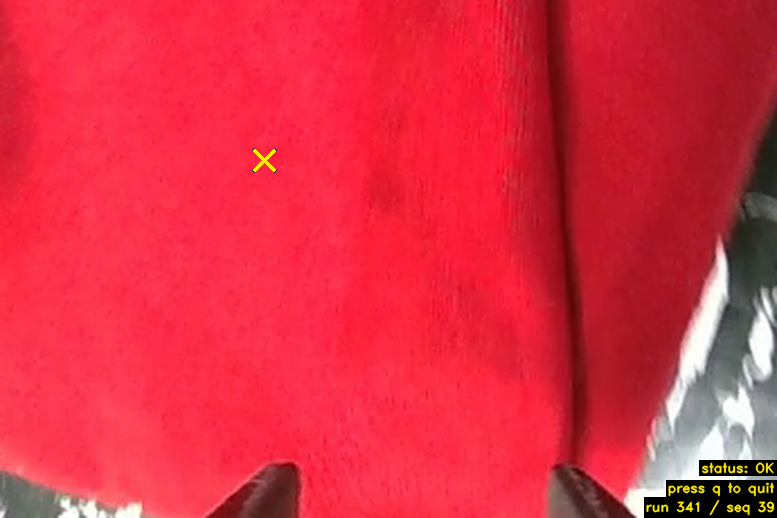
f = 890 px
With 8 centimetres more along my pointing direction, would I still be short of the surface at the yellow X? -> no
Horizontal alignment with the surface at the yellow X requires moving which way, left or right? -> left
